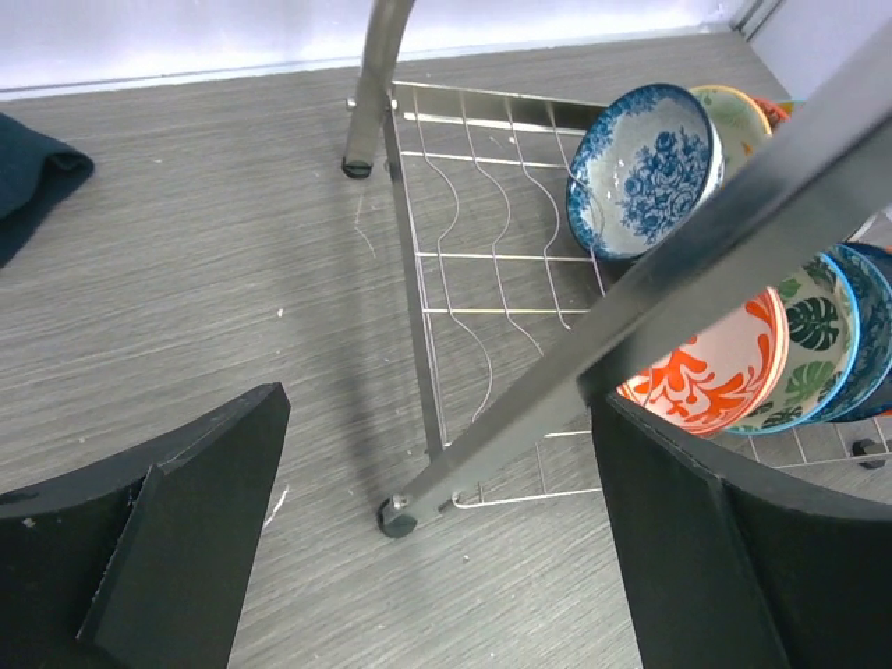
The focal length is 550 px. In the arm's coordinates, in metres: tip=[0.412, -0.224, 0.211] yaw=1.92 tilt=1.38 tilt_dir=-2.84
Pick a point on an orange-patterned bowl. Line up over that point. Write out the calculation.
Orange-patterned bowl: at (719, 375)
Where the gripper would land: (357, 520)
Offset right in the image: about 0.212 m
Offset up in the image: about 0.087 m
Image right, in the arm's axes = (cos(yaw), sin(yaw)) = (cos(1.92), sin(1.92)) = (-0.342, 0.940)
Image up, in the arm's axes = (-sin(yaw), cos(yaw)) = (-0.940, -0.342)
Move = offset right * image right + offset up * image up = 0.212 * (-0.342, 0.940) + 0.087 * (-0.940, -0.342) = (-0.154, 0.170) m
Goal = tip + move = (0.412, -0.224) + (-0.154, 0.170) = (0.258, -0.054) m
Distance to move = sqrt((-0.154)^2 + 0.170^2) = 0.229 m
Lined up before the move (within 0.02 m)? 0.229 >= 0.02, so no
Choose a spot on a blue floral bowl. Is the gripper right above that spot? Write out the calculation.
Blue floral bowl: at (648, 160)
Where the gripper would land: (357, 520)
Offset right in the image: about 0.183 m
Offset up in the image: about 0.249 m
Image right, in the arm's axes = (cos(yaw), sin(yaw)) = (cos(1.92), sin(1.92)) = (-0.342, 0.940)
Image up, in the arm's axes = (-sin(yaw), cos(yaw)) = (-0.940, -0.342)
Move = offset right * image right + offset up * image up = 0.183 * (-0.342, 0.940) + 0.249 * (-0.940, -0.342) = (-0.297, 0.087) m
Goal = tip + move = (0.412, -0.224) + (-0.297, 0.087) = (0.115, -0.137) m
Distance to move = sqrt((-0.297)^2 + 0.087^2) = 0.309 m
Lined up (within 0.02 m)? 0.309 >= 0.02, so no
